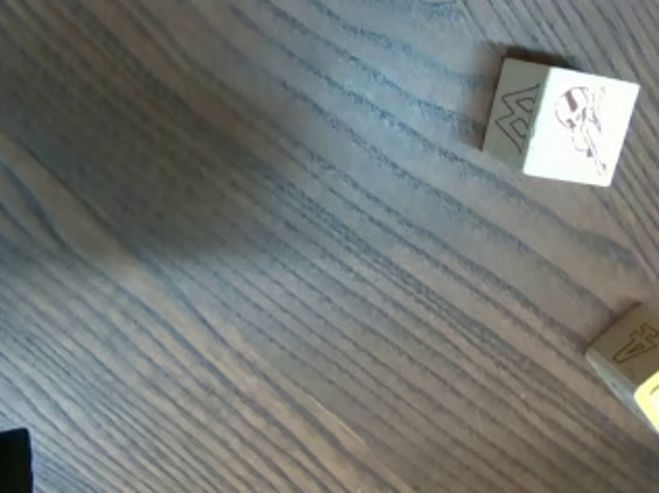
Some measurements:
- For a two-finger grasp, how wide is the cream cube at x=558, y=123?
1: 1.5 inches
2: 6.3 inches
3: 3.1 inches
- 1
